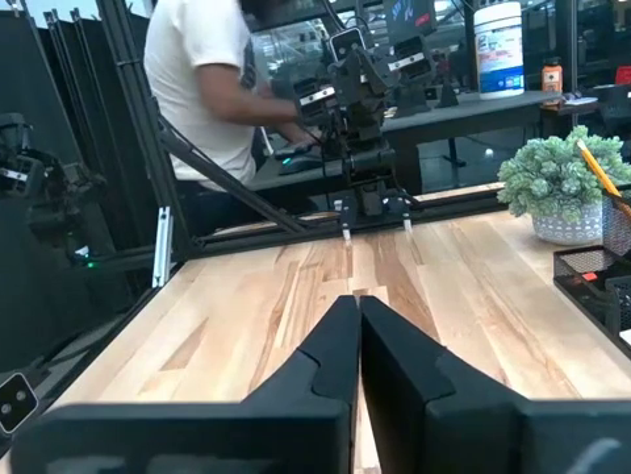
Operator: Which of the surface at (502, 84) and the surface at (178, 327) is at the front, depth-wise?
Robot: surface at (178, 327)
Operator: what is distance between the surface at (178, 327) and the surface at (502, 84)
I need it in millimeters. Leave out the unit.
Robot: 966
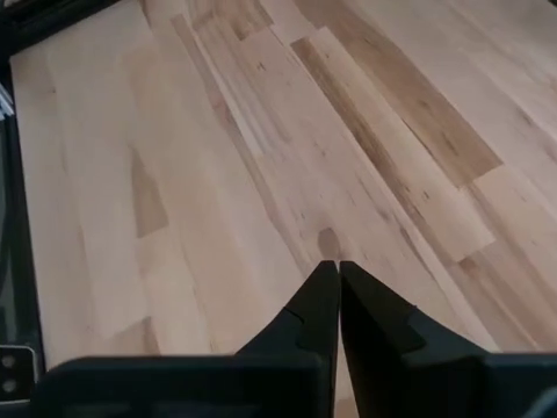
Operator: Which of the surface at (520, 292) and the surface at (221, 150) is at the front, depth-wise?
Robot: surface at (520, 292)
Operator: what is distance between the surface at (306, 288) and the surface at (520, 292)
I need it in millimeters. Leave out the unit.
Robot: 226
